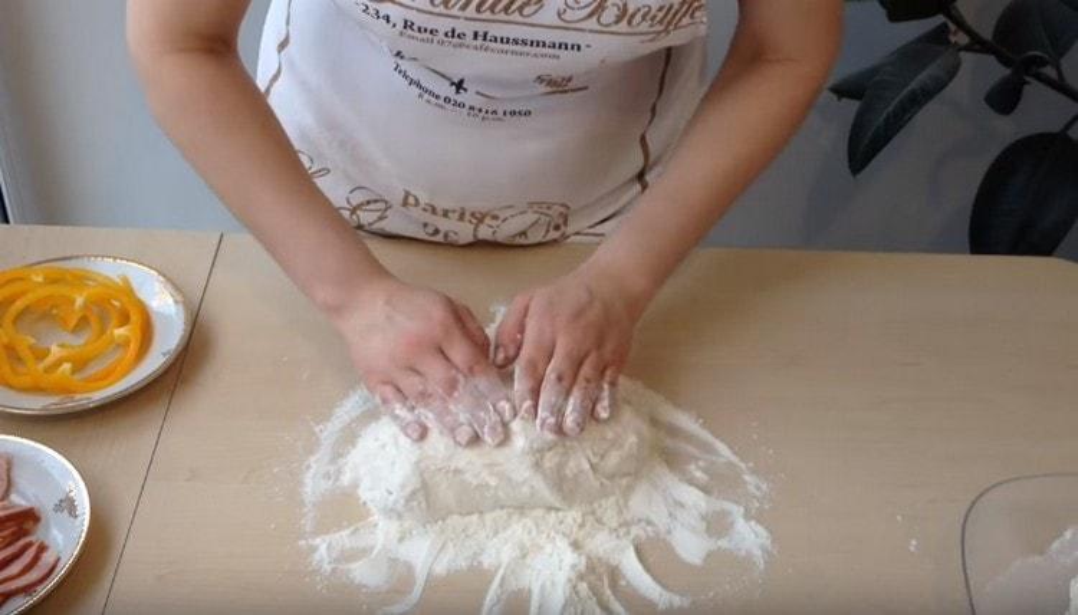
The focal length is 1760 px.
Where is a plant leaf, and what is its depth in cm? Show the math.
Position in the image: (899, 98)
Edge pixels: (848, 160), (946, 45)
Size in pixels = √((946 − 848)² + (160 − 45)²) = 151 px
Real size ≈ 17.1 cm
Depth = focal length × real size / size in pixels = 1760 × 17.1 / 151 = 199.3 cm
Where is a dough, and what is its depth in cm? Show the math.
Position in the image: (502, 469)
Edge pixels: (358, 480), (654, 454)
Size in pixels = √((654 − 358)² + (480 − 454)²) = 297 px
Real size ≈ 24.3 cm
Depth = focal length × real size / size in pixels = 1760 × 24.3 / 297 = 144.0 cm
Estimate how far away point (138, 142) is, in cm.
239.6
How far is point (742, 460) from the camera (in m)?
1.489
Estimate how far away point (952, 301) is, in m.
1.661
